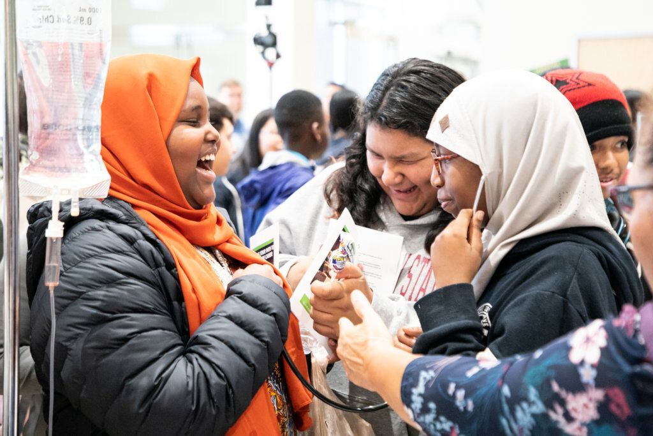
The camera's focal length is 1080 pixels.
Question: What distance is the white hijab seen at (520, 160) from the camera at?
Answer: It's roughly 66.5 inches from the lens.

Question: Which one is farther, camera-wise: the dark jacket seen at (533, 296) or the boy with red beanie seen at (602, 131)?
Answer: Looks like the boy with red beanie.

